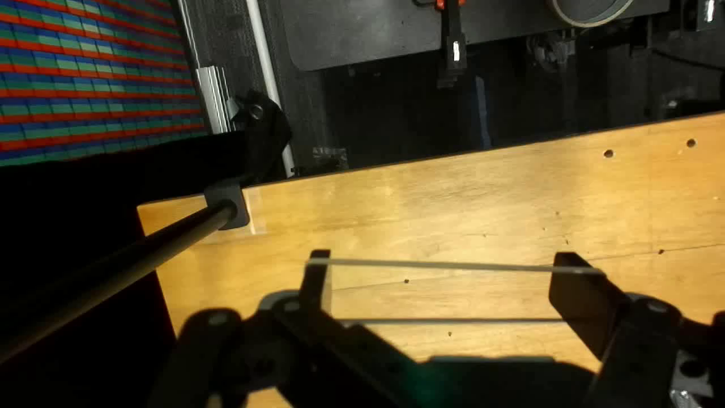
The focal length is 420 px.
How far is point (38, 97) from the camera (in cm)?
72.3
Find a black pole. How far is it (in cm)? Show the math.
Position in the image: (119, 270)
Edges: (103, 259), (121, 289)
Size in the image = sqrt((121 - 103)^2 + (289 - 259)^2) = 35 px
Actual size ≈ 2.5 cm
Distance from the camera = focal length * actual size / size in the image = 420 * 2.5 / 35 = 30.0 cm
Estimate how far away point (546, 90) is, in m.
1.309
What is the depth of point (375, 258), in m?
0.506
